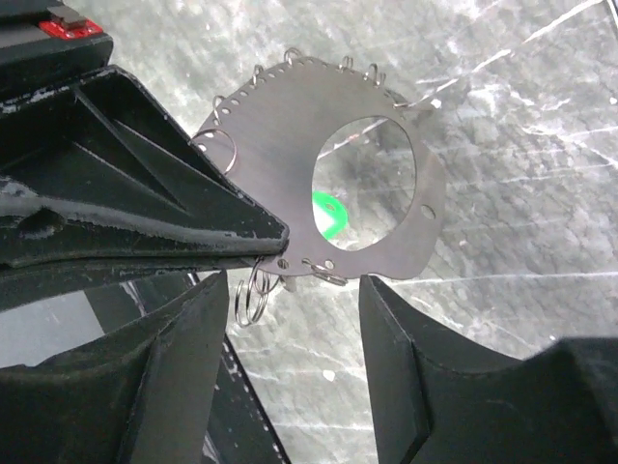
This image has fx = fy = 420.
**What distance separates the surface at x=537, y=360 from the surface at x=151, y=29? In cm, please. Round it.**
The distance separating the surface at x=537, y=360 and the surface at x=151, y=29 is roughly 43 centimetres.

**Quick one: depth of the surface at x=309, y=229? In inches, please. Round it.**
The estimated depth of the surface at x=309, y=229 from the camera is 7 inches.

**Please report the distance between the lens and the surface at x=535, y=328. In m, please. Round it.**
Along the camera's viewing axis, the surface at x=535, y=328 is 0.32 metres out.

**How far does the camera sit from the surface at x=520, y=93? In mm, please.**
Measured from the camera, the surface at x=520, y=93 is 310 millimetres away.

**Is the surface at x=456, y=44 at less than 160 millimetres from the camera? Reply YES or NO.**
NO

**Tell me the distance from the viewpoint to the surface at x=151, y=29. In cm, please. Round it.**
The surface at x=151, y=29 is at a depth of 38 centimetres.

